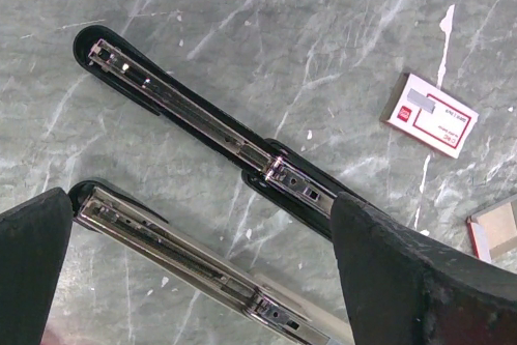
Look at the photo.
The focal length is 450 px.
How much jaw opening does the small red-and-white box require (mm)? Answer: 39
